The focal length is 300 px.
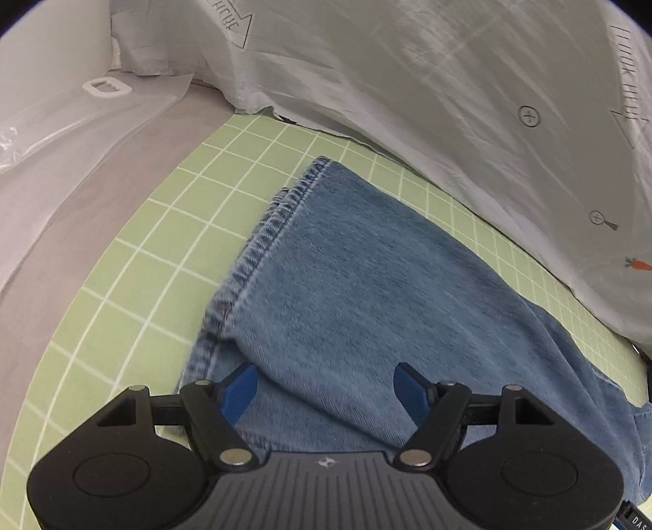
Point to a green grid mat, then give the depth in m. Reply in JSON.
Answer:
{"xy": [163, 228], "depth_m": 0.205}

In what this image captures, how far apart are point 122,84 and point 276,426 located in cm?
44.0

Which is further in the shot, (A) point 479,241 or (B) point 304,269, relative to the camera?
(A) point 479,241

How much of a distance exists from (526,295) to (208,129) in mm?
429

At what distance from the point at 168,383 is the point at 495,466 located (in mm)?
171

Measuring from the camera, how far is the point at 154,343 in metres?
0.17

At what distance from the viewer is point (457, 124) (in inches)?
11.38

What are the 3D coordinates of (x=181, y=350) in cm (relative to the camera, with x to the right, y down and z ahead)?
(-9.0, 3.3, 17.3)

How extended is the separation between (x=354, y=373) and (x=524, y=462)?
0.15 m

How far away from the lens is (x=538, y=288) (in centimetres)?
35.2

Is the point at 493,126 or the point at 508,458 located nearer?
the point at 508,458

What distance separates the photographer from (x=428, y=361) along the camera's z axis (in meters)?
0.21

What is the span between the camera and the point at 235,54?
25.6 centimetres

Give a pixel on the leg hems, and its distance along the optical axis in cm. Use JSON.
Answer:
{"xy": [281, 212], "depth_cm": 22.5}

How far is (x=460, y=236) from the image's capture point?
0.33 metres

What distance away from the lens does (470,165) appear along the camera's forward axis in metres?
0.33

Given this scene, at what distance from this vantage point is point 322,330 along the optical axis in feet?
0.66

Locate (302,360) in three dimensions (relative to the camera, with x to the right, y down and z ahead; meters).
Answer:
(-0.015, 0.039, 0.185)

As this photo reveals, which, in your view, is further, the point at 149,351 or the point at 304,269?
the point at 304,269
